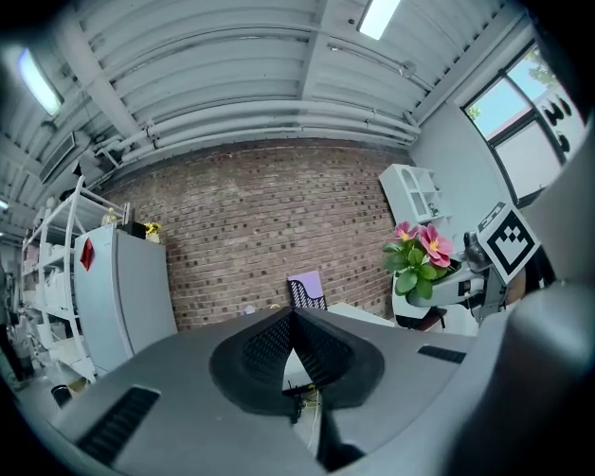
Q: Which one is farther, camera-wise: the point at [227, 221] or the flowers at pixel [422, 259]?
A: the point at [227, 221]
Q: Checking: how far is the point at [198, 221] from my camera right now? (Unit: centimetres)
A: 110.0 cm
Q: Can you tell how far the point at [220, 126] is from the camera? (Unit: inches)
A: 41.3 in
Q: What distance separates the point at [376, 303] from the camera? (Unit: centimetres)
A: 127.0 cm
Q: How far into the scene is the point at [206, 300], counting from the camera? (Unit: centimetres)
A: 98.7 cm
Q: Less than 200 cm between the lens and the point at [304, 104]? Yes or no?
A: yes
